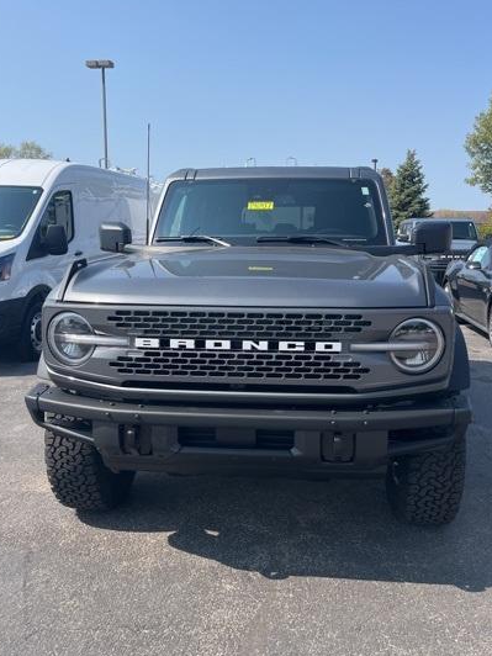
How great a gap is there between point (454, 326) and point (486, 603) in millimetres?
1188

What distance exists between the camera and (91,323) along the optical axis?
2.97 meters

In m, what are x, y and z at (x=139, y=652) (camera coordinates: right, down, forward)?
(-0.40, 1.22, 2.53)

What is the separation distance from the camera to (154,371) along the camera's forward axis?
9.53ft

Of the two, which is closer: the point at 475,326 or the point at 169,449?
the point at 169,449

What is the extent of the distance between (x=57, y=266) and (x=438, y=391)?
6.20 meters

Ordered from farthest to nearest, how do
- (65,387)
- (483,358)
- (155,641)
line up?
(483,358), (65,387), (155,641)

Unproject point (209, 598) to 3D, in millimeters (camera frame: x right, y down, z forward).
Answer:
(-159, 1166, 2890)

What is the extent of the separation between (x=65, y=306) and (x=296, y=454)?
121cm

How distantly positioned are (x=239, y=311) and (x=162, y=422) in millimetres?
572

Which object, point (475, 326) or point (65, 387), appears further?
point (475, 326)

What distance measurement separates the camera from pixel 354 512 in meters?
3.69

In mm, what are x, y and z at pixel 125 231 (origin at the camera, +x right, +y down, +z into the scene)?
(-824, -661, 4579)

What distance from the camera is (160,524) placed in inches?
140

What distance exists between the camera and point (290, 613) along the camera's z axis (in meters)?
2.78

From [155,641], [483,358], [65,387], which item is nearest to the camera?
[155,641]

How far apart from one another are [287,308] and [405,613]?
1.35 m

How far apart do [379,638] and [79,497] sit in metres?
1.67

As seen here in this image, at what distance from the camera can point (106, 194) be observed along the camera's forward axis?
1002 cm

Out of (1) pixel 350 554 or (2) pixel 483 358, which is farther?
(2) pixel 483 358

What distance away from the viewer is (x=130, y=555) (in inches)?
128

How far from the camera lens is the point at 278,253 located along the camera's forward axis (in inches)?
150

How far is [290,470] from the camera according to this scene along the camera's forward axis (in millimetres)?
2906
